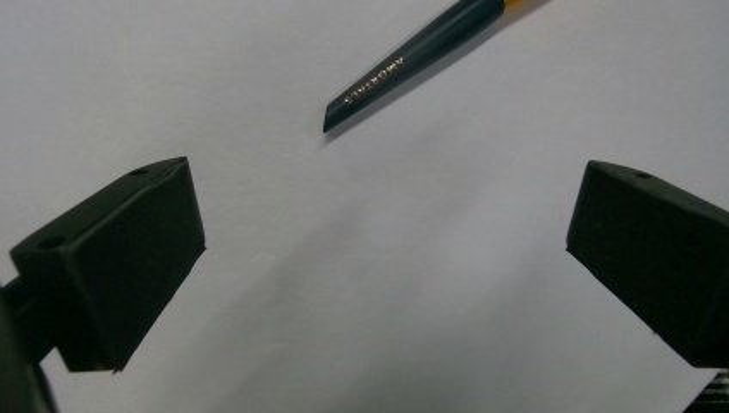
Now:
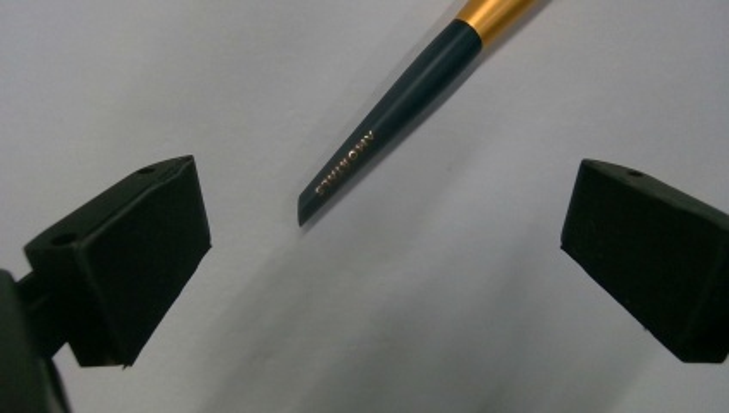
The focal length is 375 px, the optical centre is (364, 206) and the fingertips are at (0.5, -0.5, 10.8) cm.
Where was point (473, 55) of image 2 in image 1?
[496, 17]
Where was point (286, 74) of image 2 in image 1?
[330, 11]
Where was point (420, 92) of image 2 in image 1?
[448, 33]
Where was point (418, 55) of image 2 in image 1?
[449, 7]
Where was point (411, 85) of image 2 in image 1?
[442, 26]
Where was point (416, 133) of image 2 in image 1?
[440, 75]
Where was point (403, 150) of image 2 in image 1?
[426, 87]
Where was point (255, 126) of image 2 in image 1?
[296, 48]
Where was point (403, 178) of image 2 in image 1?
[423, 110]
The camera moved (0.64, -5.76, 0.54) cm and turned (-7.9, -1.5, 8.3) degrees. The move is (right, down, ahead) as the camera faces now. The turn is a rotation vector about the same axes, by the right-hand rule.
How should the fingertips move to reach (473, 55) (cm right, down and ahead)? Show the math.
Same point in image 1: (496, 17)
Lens distortion: small
Corrected for the turn = (496, 17) rotated by (7.9, 1.5, -8.3) degrees = (484, -76)
Shift in y = -76 − 55 = -131 px
Pixels from centre = -76 − 206 = -282 px
Depth = (focal length × move down − pixels from centre × move ahead) / shift = (375 × (-5.76) − (-282) × 0.54) / (-131) = (-2160 − (-152.28)) / (-131) = -2007.72 / (-131) = 15.3 cm
Right of the camera = (x − centre x) × depth / focal length = (473 − 364) × 15.3 / 375 = 4.4 cm
Down from the camera = (y − centre y) × depth / focal length = (55 − 206) × 15.3 / 375 = -6.2 cm
Offset = (right, down, depth) − fingertips = (4.4, -6.2, 15.3) − (0.5, -0.5, 10.8) = (3.9, -5.7, 4.5) cm
Would closing now pinch that exact spot? no
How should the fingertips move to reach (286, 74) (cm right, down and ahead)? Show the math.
Same point in image 1: (330, 11)
Lens distortion: small
Corrected for the turn = (330, 11) rotated by (7.9, 1.5, -8.3) degrees = (303, -52)
Shift in y = -52 − 74 = -126 px
Pixels from centre = -52 − 206 = -258 px
Depth = (focal length × move down − pixels from centre × move ahead) / shift = (375 × (-5.76) − (-258) × 0.54) / (-126) = (-2160 − (-139.32)) / (-126) = -2020.68 / (-126) = 16.0 cm
Right of the camera = (x − centre x) × depth / focal length = (286 − 364) × 16.0 / 375 = -3.3 cm
Down from the camera = (y − centre y) × depth / focal length = (74 − 206) × 16.0 / 375 = -5.6 cm
Offset = (right, down, depth) − fingertips = (-3.3, -5.6, 16.0) − (0.5, -0.5, 10.8) = (-3.8, -5.1, 5.2) cm
Would closing now pinch that exact spot? no
